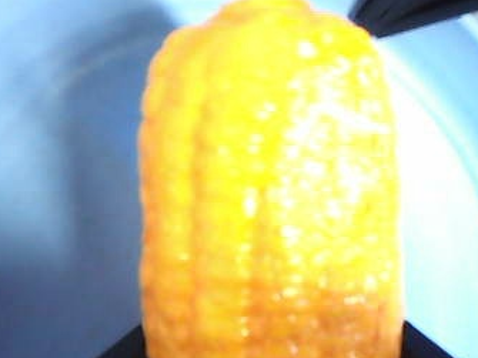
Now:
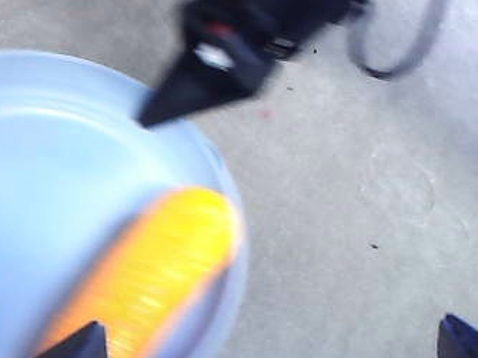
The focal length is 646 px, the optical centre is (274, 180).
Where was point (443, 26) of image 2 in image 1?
out of view
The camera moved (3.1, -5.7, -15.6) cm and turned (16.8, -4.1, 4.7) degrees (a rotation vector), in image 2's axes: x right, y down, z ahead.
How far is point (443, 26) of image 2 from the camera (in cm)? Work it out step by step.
Same point in image 1: out of view, so can't triangulate
Estimated depth ≈ 64.0 cm
